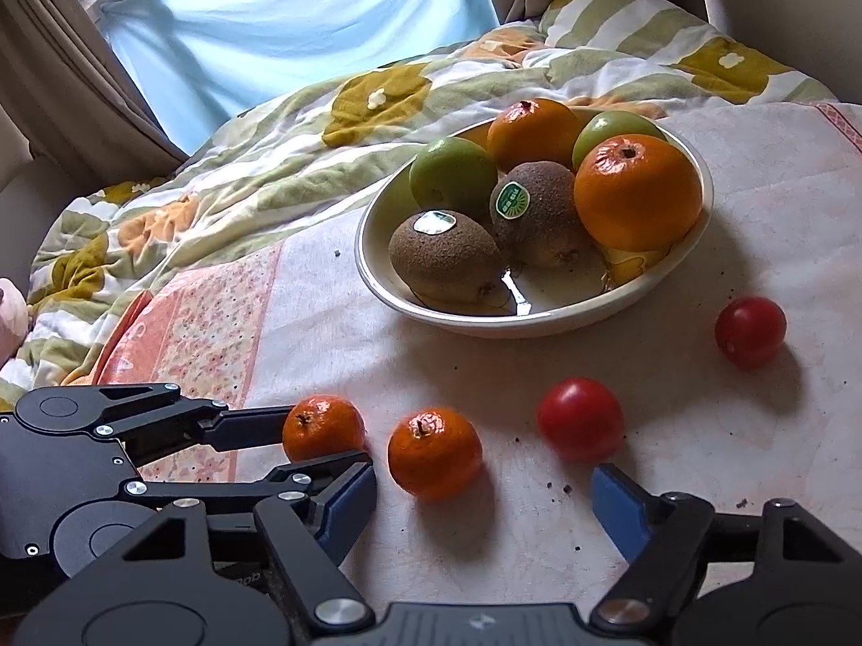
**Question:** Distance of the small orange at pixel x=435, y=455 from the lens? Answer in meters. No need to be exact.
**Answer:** 0.18 meters

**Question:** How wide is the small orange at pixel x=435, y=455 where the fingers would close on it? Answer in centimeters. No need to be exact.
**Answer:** 4 centimeters

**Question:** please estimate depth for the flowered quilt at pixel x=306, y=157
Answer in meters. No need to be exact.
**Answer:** 0.87 meters

